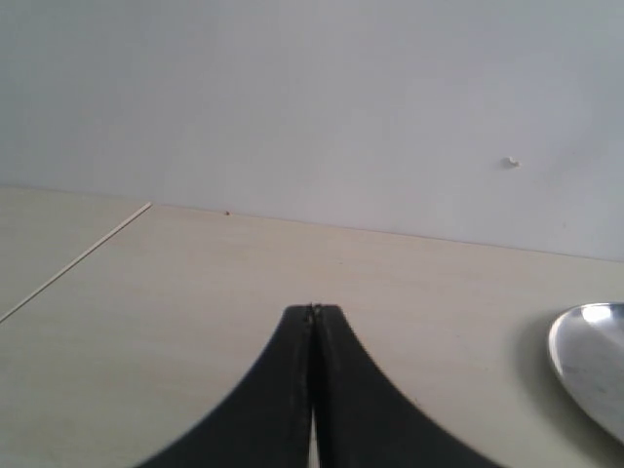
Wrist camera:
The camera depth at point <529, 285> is 596 millimeters.
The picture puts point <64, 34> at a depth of 619 millimeters.
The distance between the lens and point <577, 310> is 518 millimeters.
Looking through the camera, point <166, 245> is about 633 millimeters away.
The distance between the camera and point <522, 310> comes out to 544 millimeters.
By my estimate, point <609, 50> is 539 millimeters from the camera.
